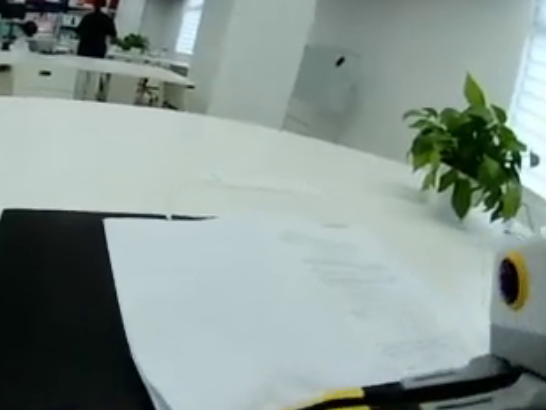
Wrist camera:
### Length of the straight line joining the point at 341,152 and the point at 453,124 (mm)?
About 451 millimetres, straight-line.

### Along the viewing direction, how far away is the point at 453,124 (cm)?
About 92 centimetres.

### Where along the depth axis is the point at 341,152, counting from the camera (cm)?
129 centimetres or so.

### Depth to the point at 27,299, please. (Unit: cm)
Estimated at 22 centimetres.

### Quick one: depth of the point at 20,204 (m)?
Roughly 0.33 metres.

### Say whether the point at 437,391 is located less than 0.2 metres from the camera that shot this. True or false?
True.

